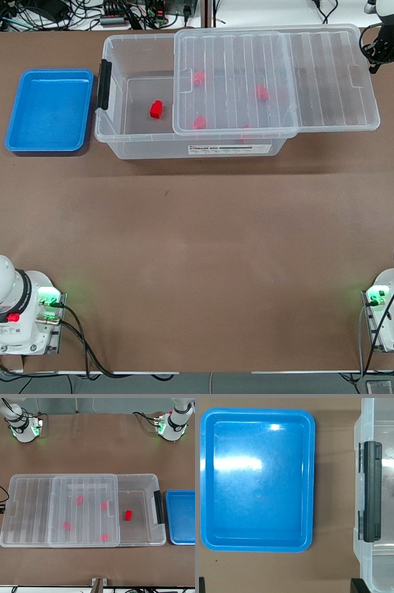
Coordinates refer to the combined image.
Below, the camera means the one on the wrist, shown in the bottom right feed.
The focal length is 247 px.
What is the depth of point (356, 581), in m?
0.140
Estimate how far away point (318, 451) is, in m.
0.595
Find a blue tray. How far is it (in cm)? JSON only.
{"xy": [209, 480], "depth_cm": 58.5}
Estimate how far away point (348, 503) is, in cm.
60.7
